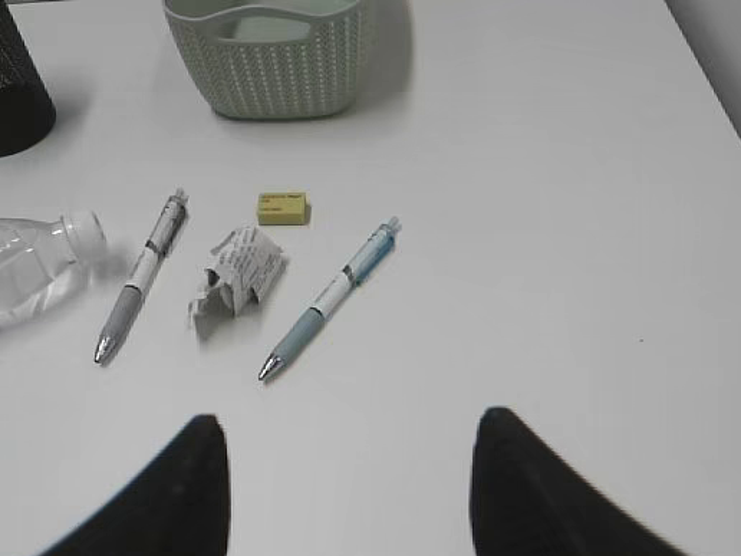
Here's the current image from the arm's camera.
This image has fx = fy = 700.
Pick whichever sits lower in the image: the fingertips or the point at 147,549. the point at 147,549
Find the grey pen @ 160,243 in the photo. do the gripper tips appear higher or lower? lower
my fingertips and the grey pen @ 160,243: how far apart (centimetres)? 36.8 cm
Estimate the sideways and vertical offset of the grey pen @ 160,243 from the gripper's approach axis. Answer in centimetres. 11.8 cm left, then 7.2 cm down
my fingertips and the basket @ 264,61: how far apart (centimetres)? 42.4 cm
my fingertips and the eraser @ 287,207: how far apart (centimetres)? 36.4 cm
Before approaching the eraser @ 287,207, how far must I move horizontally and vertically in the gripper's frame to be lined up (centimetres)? 3.6 cm left, then 5.4 cm down
